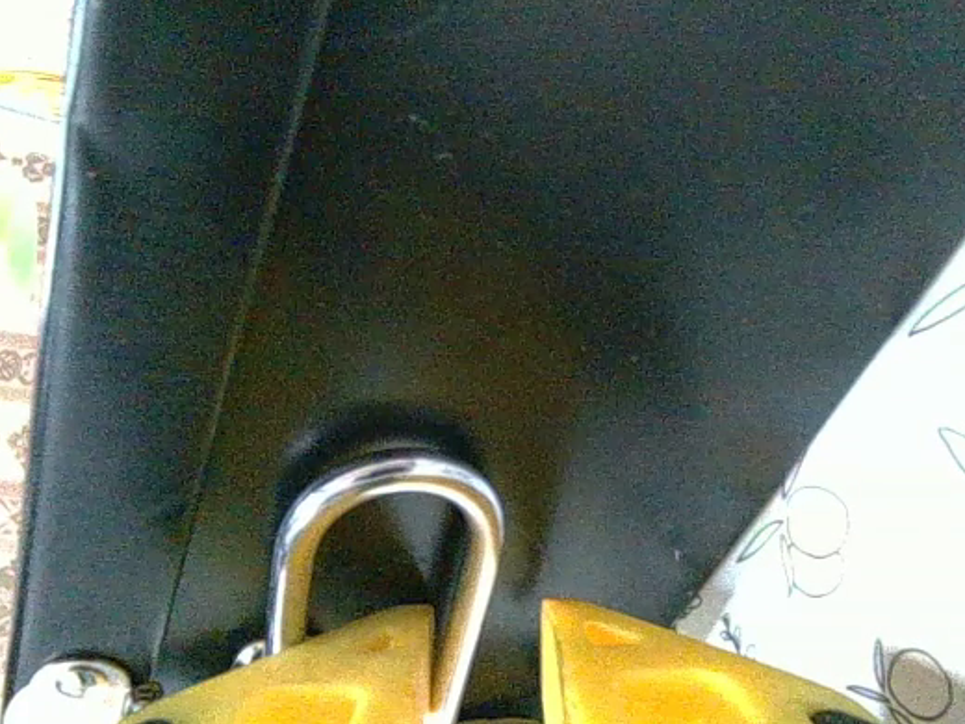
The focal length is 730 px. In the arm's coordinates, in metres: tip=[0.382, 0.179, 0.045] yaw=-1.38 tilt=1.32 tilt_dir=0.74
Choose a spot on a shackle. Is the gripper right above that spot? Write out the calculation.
Shackle: at (388, 472)
Spot straight below the gripper: (489, 635)
Offset right in the picture ~ 0.021 m (measured in the arm's xy plane; from this camera angle, the point appears left of the landing spot)
Offset up in the picture ~ 0.011 m
Picture right, in the arm's axes = (cos(yaw), sin(yaw)) = (cos(-1.38), sin(-1.38)) = (0.190, -0.982)
Picture up, in the arm's axes = (-sin(yaw), cos(yaw)) = (0.982, 0.190)
Move = offset right * picture right + offset up * picture up = 0.021 * (0.190, -0.982) + 0.011 * (0.982, 0.190) = (0.015, -0.019) m
New position = tip + move = (0.382, 0.179) + (0.015, -0.019) = (0.397, 0.160) m
Distance to move = sqrt(0.015**2 + (-0.019)**2) = 0.024 m
Lined up (within 0.02 m)? 0.024 >= 0.02, so no
